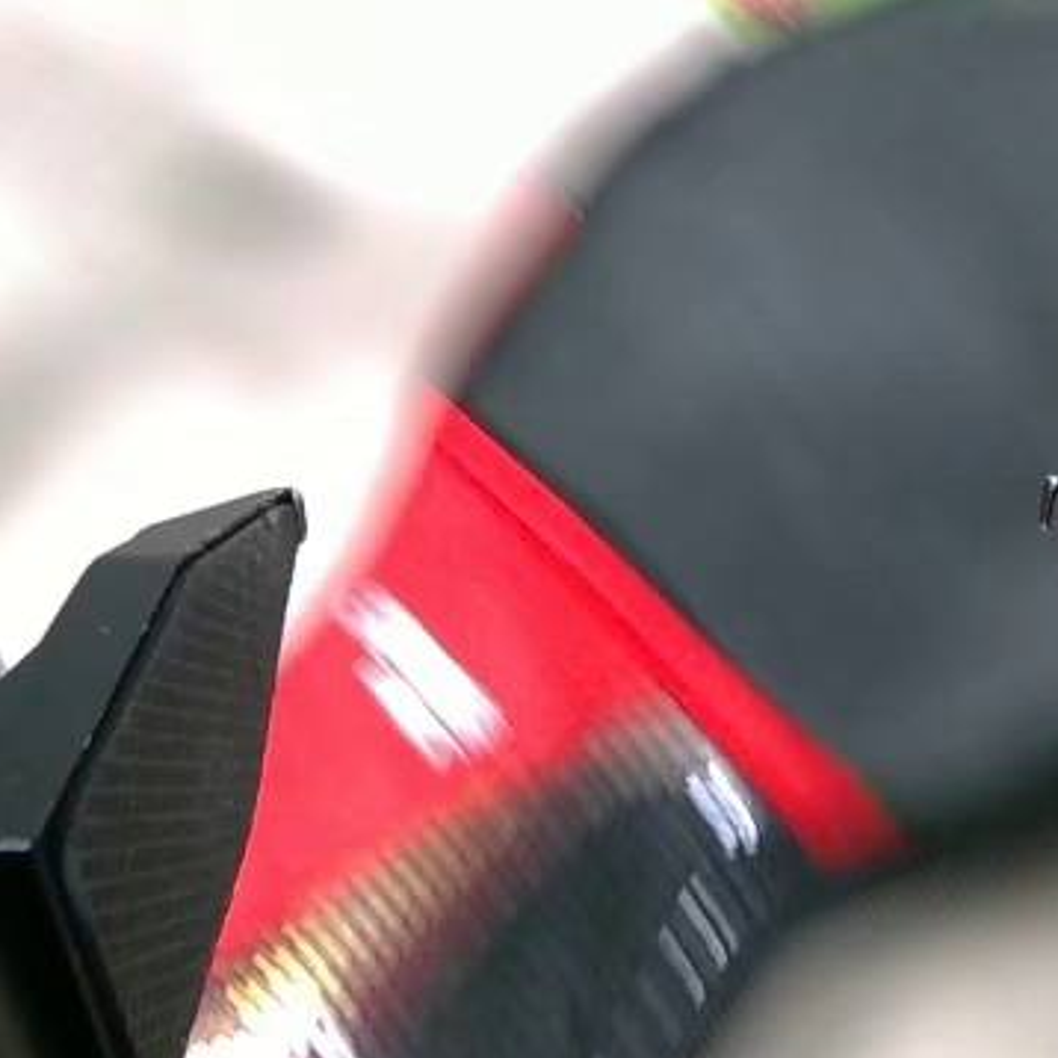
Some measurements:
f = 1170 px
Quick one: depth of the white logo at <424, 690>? 21 centimeters
